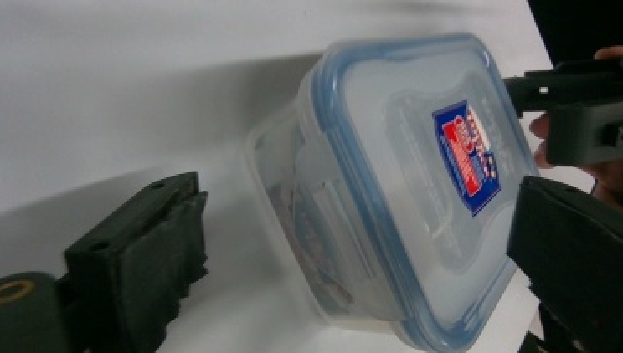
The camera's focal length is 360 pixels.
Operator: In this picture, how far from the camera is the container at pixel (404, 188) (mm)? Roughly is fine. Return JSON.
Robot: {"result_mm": 98}
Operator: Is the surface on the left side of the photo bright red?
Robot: No, it is whitish-grey.
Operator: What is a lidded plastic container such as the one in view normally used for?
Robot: Storing food or small items.
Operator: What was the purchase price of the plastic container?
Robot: The photo cannot tell its price.
